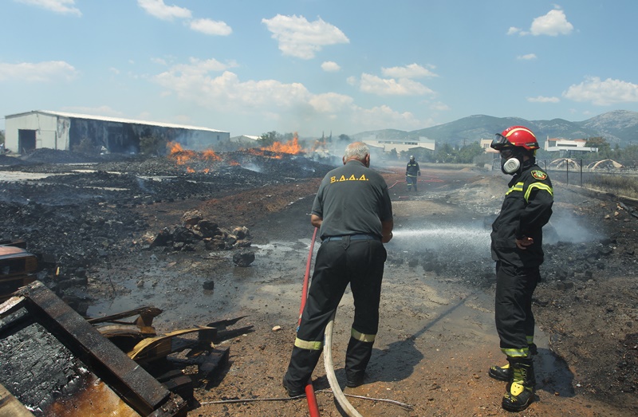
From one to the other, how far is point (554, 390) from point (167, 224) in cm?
898

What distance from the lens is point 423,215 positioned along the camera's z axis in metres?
11.9

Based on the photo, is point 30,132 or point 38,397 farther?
point 30,132

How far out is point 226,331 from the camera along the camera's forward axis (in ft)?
13.5

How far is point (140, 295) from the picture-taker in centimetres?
553

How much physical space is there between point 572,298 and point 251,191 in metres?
12.8

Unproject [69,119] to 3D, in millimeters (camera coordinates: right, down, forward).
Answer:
(-24220, -8680, 40031)

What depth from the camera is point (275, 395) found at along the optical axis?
314cm

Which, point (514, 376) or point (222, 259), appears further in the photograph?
point (222, 259)

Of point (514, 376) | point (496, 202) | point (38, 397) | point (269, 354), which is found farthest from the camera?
point (496, 202)

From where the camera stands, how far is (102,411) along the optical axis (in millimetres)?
2057

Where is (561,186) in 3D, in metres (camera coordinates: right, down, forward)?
(9.47, -0.87, 16.11)

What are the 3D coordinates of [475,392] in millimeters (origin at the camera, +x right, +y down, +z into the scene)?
(1204, 1415, 3164)

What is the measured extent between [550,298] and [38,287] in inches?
212

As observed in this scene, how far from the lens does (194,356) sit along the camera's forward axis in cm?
338

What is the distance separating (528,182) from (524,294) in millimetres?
846

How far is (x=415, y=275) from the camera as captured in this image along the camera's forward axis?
6480 millimetres

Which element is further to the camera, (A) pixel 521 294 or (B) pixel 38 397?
(A) pixel 521 294

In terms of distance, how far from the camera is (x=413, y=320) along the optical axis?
4668mm

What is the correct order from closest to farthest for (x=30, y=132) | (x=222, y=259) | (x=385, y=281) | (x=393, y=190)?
(x=385, y=281) < (x=222, y=259) < (x=393, y=190) < (x=30, y=132)

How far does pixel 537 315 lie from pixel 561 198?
9.30 metres

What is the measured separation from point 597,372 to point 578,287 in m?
2.42

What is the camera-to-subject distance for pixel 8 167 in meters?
26.3
